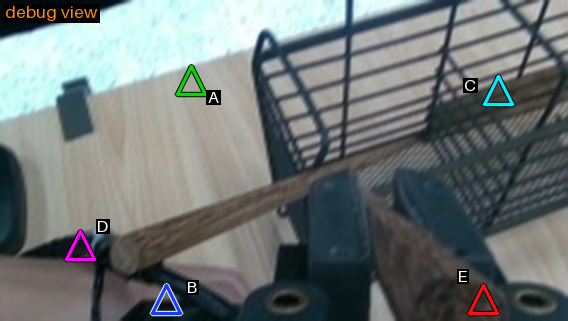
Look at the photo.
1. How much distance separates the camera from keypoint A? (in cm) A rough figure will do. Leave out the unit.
42
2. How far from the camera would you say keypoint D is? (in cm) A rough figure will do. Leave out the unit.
26
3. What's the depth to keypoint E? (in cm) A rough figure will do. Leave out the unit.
6
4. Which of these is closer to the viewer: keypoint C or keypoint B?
keypoint B
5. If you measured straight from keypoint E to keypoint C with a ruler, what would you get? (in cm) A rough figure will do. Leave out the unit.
24
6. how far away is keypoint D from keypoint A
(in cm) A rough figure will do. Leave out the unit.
19
